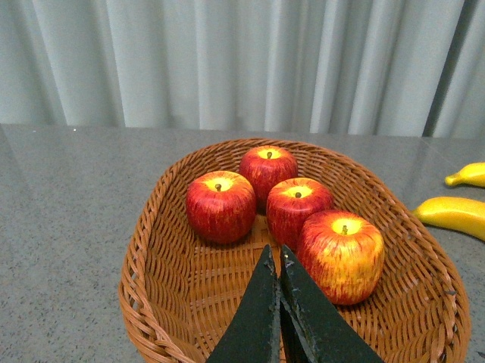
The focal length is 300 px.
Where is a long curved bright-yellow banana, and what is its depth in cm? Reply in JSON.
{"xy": [457, 213], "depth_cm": 34.7}
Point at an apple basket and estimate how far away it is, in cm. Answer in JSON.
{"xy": [183, 283], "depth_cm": 25.5}
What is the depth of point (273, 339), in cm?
6.3
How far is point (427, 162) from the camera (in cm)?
52.7
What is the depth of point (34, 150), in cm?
54.4
